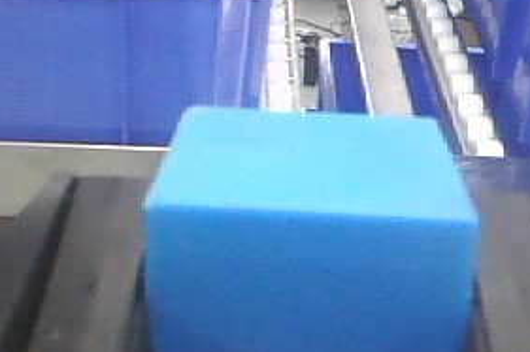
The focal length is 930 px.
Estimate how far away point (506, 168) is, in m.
0.683
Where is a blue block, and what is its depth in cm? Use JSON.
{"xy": [310, 238], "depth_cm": 9.1}
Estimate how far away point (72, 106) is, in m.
0.678
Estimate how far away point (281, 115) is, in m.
0.108
